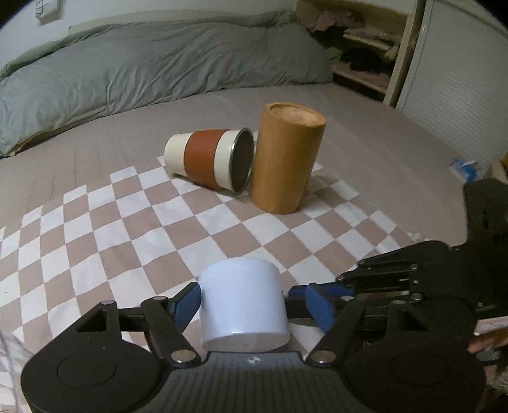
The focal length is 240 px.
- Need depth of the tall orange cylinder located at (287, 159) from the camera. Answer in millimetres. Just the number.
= 232
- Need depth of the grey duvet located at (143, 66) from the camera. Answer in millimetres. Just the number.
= 646
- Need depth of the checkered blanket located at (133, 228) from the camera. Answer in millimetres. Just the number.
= 244
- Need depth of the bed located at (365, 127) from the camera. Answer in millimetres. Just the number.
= 759
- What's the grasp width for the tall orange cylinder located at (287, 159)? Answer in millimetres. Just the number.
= 66
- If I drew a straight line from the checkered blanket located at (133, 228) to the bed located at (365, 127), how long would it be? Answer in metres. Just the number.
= 0.851
